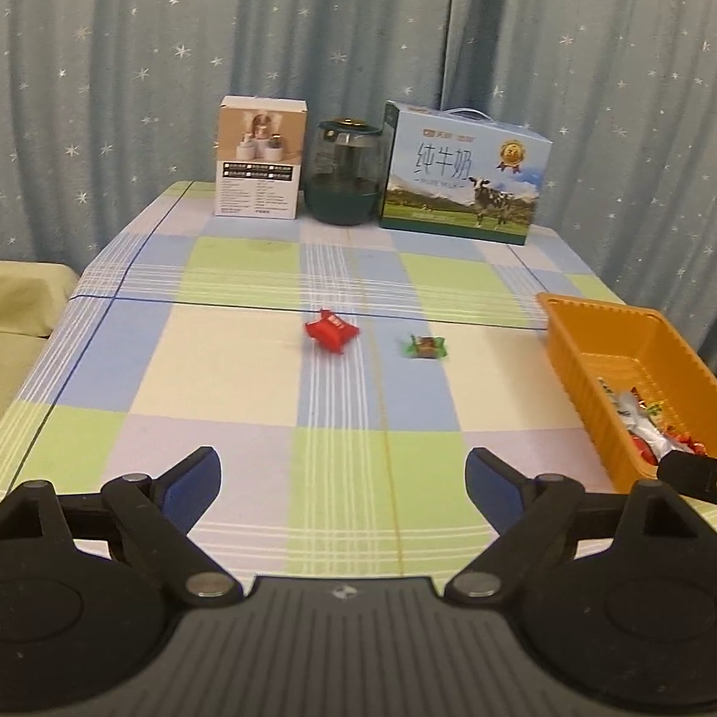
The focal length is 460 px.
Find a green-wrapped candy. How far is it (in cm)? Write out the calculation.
Location: (424, 346)
Edge pixels: (404, 346), (446, 348)
Size in the image = √((446 − 404)² + (348 − 346)²) = 42 px
Real size ≈ 4.6 cm
Distance from the camera = focal length × real size ÷ size in the image = 460 × 4.6 ÷ 42 = 50.4 cm
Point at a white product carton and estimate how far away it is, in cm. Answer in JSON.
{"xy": [261, 159], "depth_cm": 66.5}
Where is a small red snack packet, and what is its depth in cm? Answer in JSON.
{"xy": [331, 331], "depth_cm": 45.4}
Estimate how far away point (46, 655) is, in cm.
3.8
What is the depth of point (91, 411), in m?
0.356
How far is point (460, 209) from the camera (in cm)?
73.9
